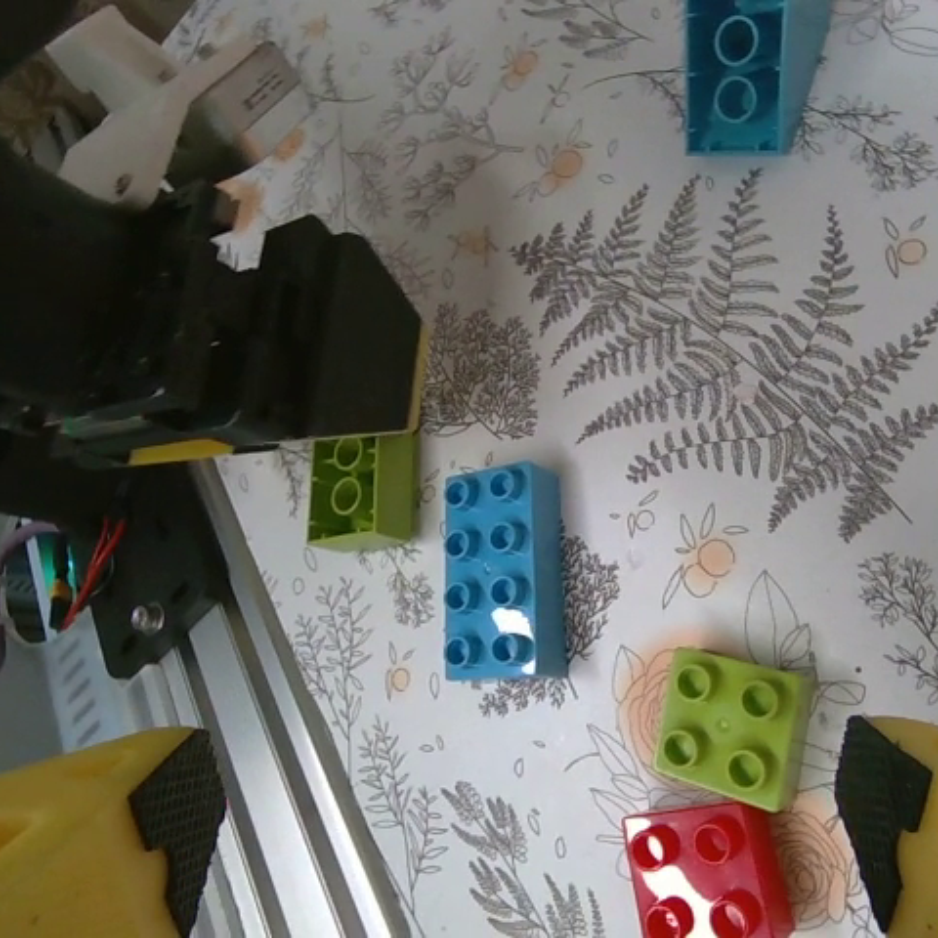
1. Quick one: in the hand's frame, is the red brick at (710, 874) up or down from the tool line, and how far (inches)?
3.5 in down
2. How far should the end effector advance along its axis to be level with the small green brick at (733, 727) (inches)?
about 2.7 in
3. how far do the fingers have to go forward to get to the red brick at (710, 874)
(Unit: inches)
about 2.0 in
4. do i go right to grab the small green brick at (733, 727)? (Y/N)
Y
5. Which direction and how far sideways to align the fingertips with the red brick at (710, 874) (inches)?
1.7 in right
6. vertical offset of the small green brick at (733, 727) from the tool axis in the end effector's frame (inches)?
2.4 in down
